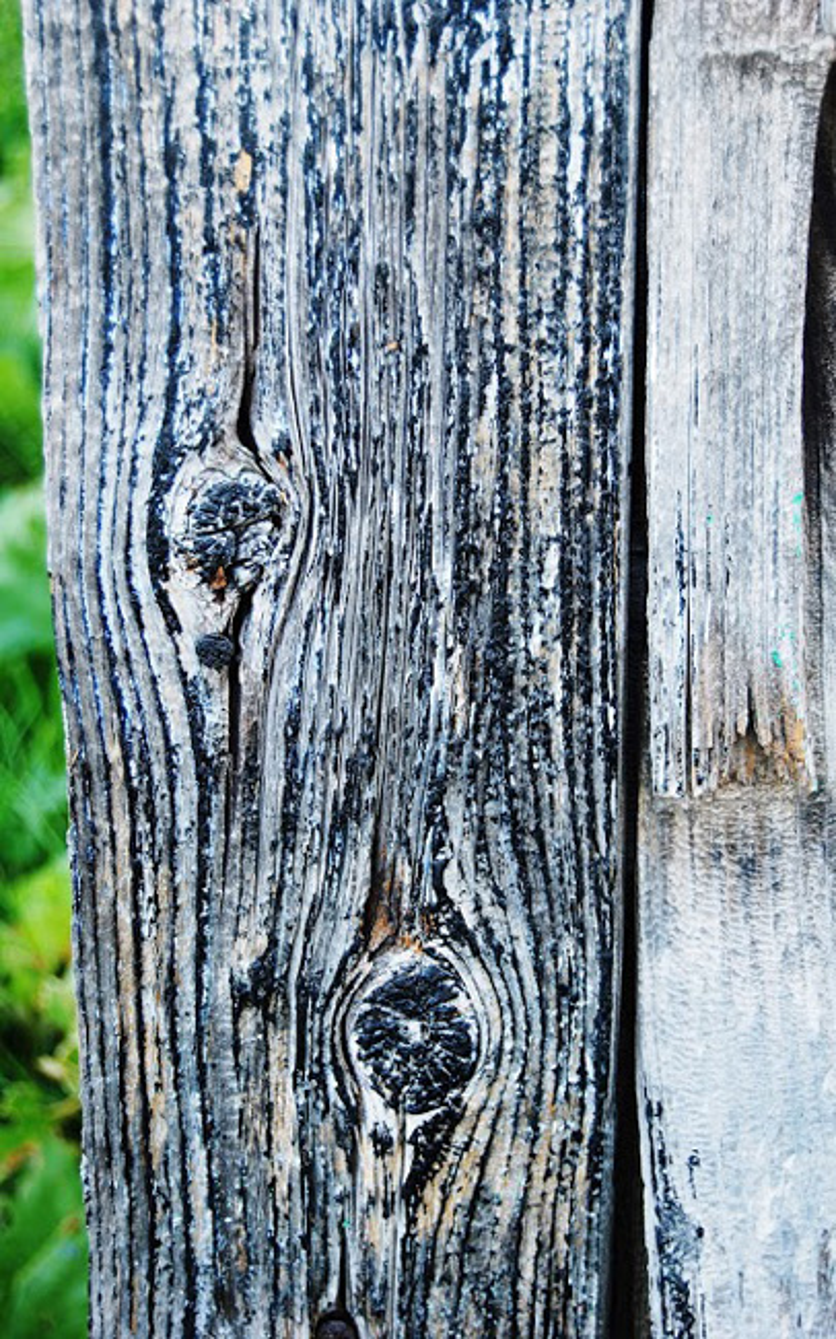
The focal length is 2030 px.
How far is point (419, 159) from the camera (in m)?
0.35
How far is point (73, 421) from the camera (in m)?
0.36
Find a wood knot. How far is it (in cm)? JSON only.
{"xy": [414, 1035], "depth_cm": 37.1}
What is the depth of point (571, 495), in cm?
36.0
